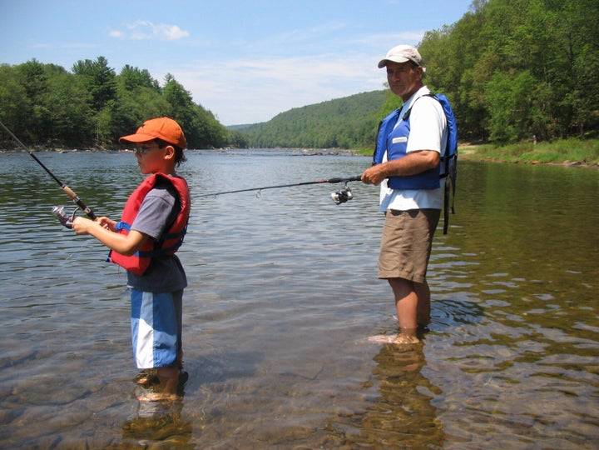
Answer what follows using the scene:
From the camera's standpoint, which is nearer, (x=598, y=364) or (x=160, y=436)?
(x=160, y=436)

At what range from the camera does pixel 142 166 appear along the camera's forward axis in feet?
11.8

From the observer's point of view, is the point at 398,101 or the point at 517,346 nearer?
the point at 517,346

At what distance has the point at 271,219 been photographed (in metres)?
13.1

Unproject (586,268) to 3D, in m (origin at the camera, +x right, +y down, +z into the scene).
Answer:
(4.26, 0.65, 7.66)

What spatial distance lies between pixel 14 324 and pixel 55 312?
464mm

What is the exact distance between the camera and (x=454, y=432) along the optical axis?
10.8 feet

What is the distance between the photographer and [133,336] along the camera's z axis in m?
3.56

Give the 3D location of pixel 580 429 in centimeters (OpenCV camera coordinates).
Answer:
(180, 131, 332)

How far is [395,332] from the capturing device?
5.16 metres

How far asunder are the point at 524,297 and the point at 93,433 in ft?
16.5

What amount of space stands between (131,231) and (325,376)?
1.94 m

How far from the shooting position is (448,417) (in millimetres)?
3492

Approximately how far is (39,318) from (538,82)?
53697mm

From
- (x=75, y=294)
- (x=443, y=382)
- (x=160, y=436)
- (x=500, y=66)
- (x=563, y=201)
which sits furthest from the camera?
(x=500, y=66)

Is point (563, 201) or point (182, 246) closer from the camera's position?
point (182, 246)

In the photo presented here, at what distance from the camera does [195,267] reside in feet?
25.8

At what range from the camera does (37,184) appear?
22.5 metres

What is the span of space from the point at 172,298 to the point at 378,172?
6.56 feet

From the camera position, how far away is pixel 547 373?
416 centimetres

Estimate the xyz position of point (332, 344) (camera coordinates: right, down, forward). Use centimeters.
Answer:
(31, 111, 481)

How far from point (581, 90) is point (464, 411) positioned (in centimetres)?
4850

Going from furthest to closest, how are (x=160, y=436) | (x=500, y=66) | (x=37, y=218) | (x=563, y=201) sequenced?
(x=500, y=66) → (x=563, y=201) → (x=37, y=218) → (x=160, y=436)
